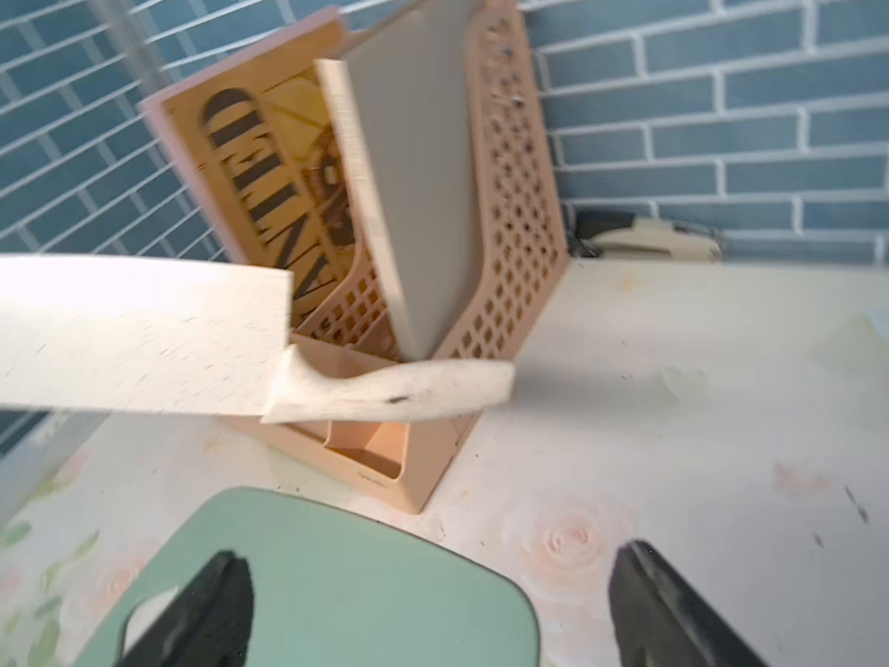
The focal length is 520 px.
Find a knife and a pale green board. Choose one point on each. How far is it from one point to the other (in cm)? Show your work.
Knife: pixel (67, 333), depth ≈ 24.8 cm
Pale green board: pixel (357, 599), depth ≈ 37.0 cm
Gap across the image ≈ 22.8 cm
Depth gap = 37.0 − 24.8 = 12.2 cm
Straight-line distance = √(gap across the image² + depth gap²) = √(22.8² + 12.2²) = 25.9 cm
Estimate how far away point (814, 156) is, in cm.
45.0
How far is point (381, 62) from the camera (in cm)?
31.8
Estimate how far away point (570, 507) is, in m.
0.376
